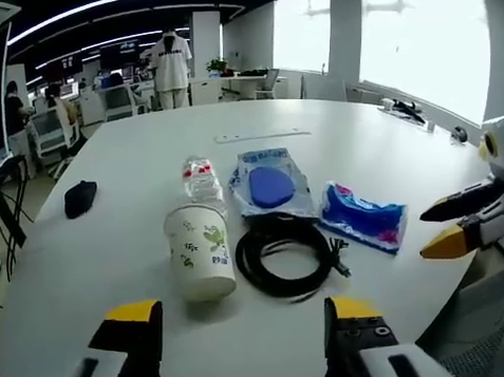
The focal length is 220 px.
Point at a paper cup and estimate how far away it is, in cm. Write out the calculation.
Position in the image: (193, 226)
Endpoints: (171, 259), (228, 246)
Size in the image = sqrt((228 - 171)^2 + (259 - 246)^2) = 58 px
Physical size ≈ 5.5 cm
Depth = focal length * physical size / size in the image = 220 * 5.5 / 58 = 20.9 cm
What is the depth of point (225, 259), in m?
0.196
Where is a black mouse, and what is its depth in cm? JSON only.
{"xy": [79, 199], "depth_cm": 31.5}
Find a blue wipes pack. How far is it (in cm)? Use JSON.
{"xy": [354, 218], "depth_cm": 29.7}
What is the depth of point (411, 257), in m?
0.241
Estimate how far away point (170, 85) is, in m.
2.341
